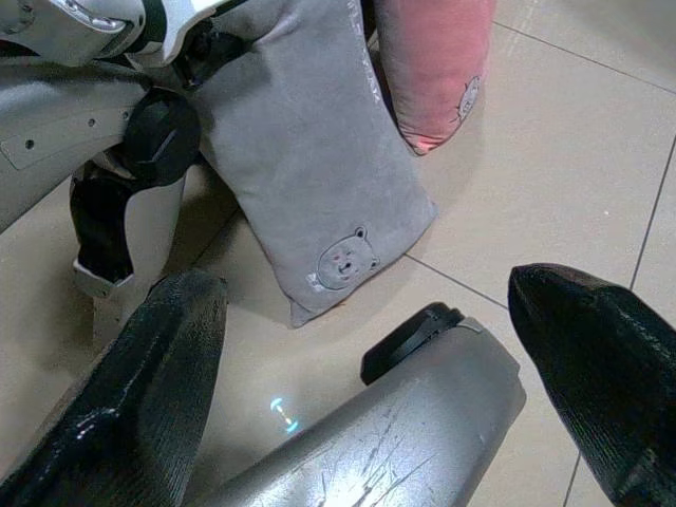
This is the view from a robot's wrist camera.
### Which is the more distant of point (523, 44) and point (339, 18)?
Point (523, 44).

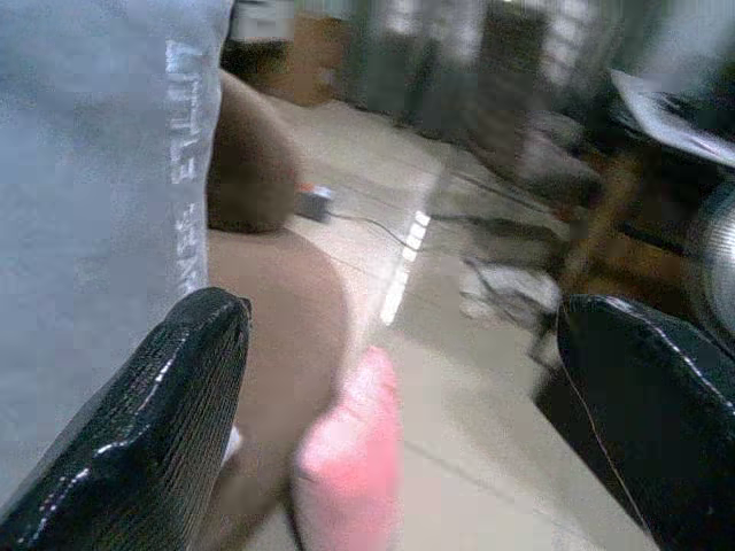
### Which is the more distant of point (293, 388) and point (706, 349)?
Point (293, 388).

